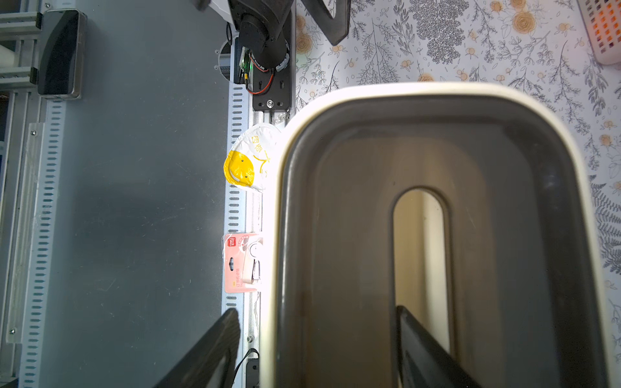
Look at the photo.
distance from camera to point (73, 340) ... 39.3 cm
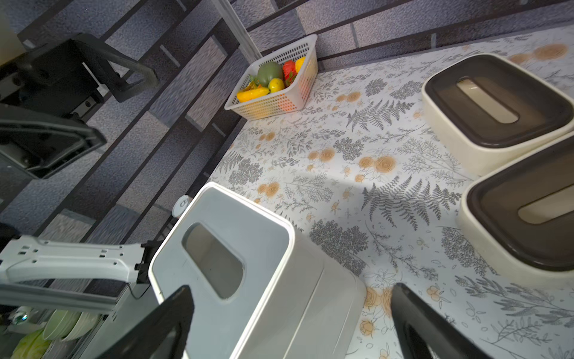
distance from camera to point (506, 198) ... 23.8 cm
